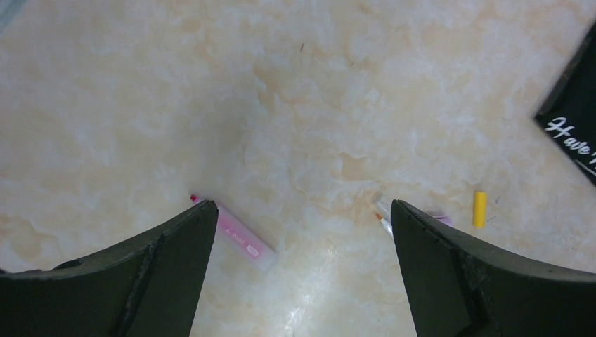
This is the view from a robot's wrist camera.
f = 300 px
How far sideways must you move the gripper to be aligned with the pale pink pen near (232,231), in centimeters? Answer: 6.8 centimeters to the left or so.
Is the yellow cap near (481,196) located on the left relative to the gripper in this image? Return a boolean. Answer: False
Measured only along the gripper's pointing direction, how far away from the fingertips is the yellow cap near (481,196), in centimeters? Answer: Roughly 11.8 centimeters ahead of the tips.
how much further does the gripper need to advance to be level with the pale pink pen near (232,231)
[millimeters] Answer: About 62 millimeters, forward only.
